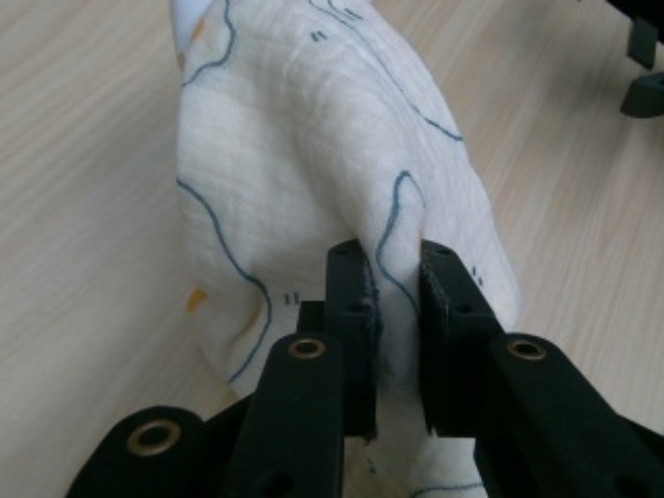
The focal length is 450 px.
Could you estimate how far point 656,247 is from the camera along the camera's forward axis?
0.253 meters

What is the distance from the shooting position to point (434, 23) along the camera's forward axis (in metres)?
0.267

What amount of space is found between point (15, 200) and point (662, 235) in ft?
1.069

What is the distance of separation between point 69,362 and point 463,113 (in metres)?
0.219

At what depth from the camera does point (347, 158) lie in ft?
0.301

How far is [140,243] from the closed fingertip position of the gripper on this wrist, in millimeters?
109

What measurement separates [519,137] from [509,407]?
22.5 centimetres

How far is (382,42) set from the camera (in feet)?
0.401

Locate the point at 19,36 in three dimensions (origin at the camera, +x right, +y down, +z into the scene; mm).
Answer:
(-131, -89, 192)

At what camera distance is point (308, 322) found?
8.4 cm

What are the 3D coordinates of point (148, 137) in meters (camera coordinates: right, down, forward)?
(-0.077, -0.047, 0.193)

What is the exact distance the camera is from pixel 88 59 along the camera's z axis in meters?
0.198

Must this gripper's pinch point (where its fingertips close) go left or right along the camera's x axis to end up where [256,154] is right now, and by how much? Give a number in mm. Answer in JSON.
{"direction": "left", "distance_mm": 32}

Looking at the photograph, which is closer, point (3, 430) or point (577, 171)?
point (3, 430)

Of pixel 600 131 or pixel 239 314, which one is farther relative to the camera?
pixel 600 131

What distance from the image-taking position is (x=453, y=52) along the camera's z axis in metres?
0.263

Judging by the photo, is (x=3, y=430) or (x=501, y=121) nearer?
(x=3, y=430)

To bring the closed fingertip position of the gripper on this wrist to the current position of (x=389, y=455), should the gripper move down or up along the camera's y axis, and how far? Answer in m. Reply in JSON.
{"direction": "down", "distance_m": 0.037}

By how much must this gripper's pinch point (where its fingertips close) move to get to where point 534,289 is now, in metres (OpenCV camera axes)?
(0.087, 0.013, 0.107)

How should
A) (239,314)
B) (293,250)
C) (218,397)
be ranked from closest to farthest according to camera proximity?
(293,250) < (239,314) < (218,397)

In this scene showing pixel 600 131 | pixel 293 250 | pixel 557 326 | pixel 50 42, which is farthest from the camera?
pixel 600 131

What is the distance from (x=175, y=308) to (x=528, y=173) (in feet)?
0.637

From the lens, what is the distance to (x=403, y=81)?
122mm

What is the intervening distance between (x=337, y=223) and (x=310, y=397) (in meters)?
0.054

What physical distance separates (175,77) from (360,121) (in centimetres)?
14.7

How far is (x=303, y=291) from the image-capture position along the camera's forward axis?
0.124m

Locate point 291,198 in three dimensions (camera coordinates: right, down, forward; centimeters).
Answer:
(-1.0, -1.2, 11.0)
